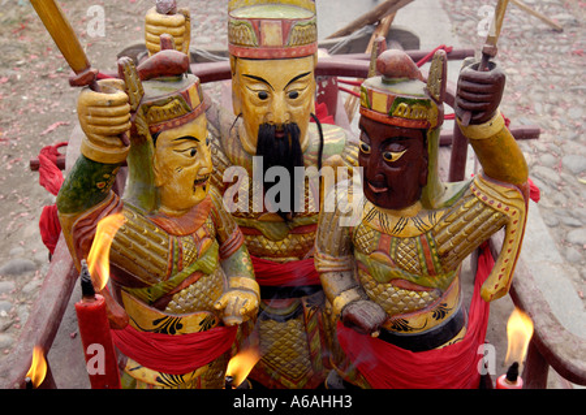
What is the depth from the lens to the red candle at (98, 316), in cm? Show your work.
Edge pixels: (82, 260), (106, 388)
Actual size across the line of sight ≈ 25.2 cm
Size in the image = √((106 - 82)² + (388 - 260)²) = 130 px
Focal length ≈ 630 px
Distance from the camera = focal length · actual size / size in the image = 630 · 25.2 / 130 = 122.1 cm
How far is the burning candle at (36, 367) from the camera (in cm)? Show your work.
Edge pixels: (37, 346), (26, 386)
Actual size across the line of sight ≈ 11.6 cm
Size in the image = √((37 - 26)² + (386 - 346)²) = 41 px
Distance from the camera = focal length · actual size / size in the image = 630 · 11.6 / 41 = 178.2 cm
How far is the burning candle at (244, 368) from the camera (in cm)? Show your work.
Edge pixels: (250, 348), (225, 384)
Actual size across the line of sight ≈ 17.0 cm
Size in the image = √((250 - 225)² + (384 - 348)²) = 44 px
Distance from the camera = focal length · actual size / size in the image = 630 · 17.0 / 44 = 243.4 cm
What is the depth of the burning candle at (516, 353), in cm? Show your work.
Edge pixels: (523, 311), (508, 388)
Actual size across the line of sight ≈ 27.4 cm
Size in the image = √((523 - 508)² + (388 - 311)²) = 78 px
Distance from the camera = focal length · actual size / size in the image = 630 · 27.4 / 78 = 221.3 cm
